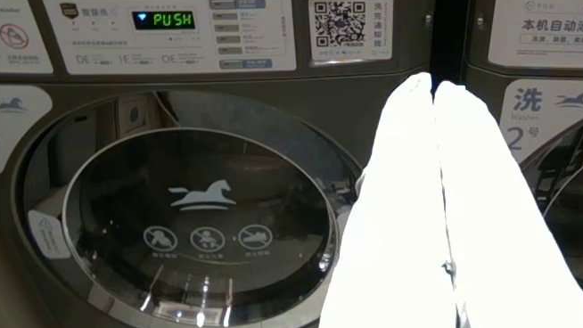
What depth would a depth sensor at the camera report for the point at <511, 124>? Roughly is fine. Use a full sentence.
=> The camera sees the point at <511, 124> at a depth of 766 mm.
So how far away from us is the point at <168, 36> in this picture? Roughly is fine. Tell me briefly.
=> The point at <168, 36> is at a depth of 718 mm.
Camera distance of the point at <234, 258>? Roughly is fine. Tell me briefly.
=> The depth of the point at <234, 258> is 1008 mm.
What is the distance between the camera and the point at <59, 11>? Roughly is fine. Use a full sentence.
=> From the lens, the point at <59, 11> is about 710 mm away.
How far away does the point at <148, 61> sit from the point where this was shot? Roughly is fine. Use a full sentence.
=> Along the camera's viewing axis, the point at <148, 61> is 743 mm out.
